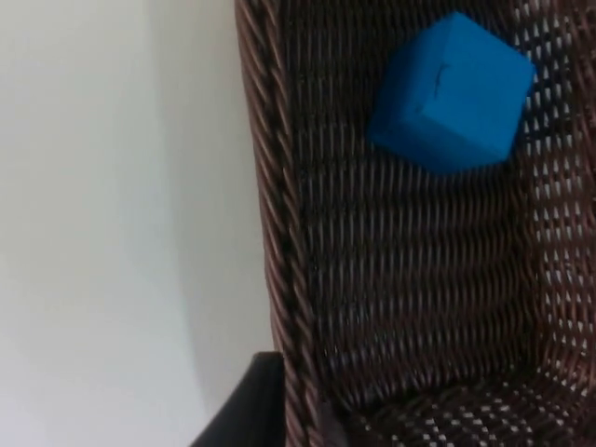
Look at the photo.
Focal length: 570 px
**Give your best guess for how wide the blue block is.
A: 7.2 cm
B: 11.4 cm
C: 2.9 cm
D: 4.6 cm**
A

